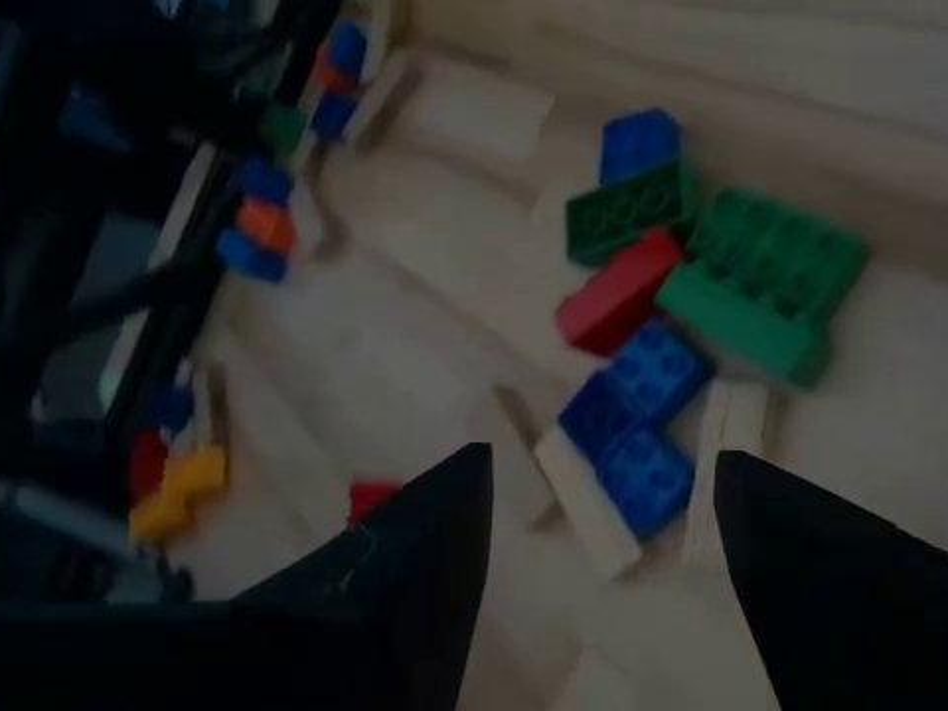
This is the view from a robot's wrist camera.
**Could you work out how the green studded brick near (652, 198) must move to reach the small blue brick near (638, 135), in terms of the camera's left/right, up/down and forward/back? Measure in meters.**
Left 0.005 m / up 0.032 m / forward 0.011 m.

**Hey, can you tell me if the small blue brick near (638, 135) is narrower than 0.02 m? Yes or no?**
No.

